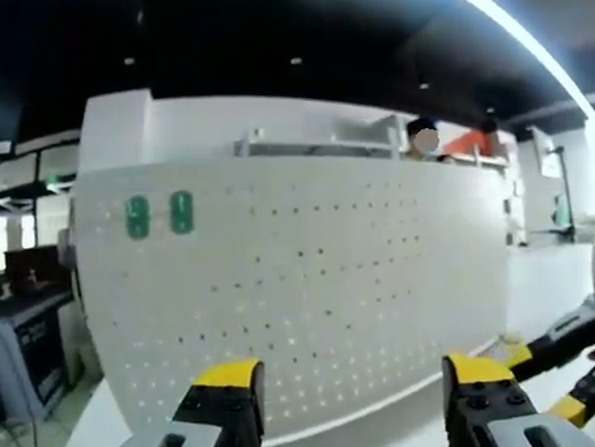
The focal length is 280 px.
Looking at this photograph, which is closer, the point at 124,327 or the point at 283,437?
the point at 124,327

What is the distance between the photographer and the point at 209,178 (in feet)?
0.962

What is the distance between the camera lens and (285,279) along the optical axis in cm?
31.4

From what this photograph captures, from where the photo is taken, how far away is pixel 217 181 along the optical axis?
296 mm

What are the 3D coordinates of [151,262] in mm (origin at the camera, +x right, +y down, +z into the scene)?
(-159, 39, 268)

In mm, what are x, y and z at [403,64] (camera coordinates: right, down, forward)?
(1050, -1718, 2463)

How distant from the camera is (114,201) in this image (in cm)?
25.7

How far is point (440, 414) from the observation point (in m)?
0.283

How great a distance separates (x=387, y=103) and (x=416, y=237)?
3249mm

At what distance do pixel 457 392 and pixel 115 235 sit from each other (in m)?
0.316

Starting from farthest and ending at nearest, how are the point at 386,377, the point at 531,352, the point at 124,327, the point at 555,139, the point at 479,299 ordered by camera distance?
the point at 555,139 > the point at 479,299 > the point at 386,377 > the point at 124,327 > the point at 531,352

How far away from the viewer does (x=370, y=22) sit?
1.937 metres

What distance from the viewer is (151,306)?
0.265 meters

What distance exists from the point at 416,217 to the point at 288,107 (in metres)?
2.740

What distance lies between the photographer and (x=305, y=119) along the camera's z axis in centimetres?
285.0

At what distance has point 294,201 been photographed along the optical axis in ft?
1.059

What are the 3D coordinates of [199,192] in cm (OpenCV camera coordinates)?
(-10.7, -3.3, 28.9)

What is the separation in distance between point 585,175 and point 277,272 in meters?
5.644

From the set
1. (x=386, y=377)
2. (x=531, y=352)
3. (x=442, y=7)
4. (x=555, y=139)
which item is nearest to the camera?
(x=531, y=352)

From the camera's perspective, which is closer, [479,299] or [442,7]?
[479,299]

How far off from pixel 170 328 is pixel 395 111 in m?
3.630

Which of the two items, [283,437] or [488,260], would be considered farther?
[488,260]

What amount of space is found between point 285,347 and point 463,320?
1.055ft
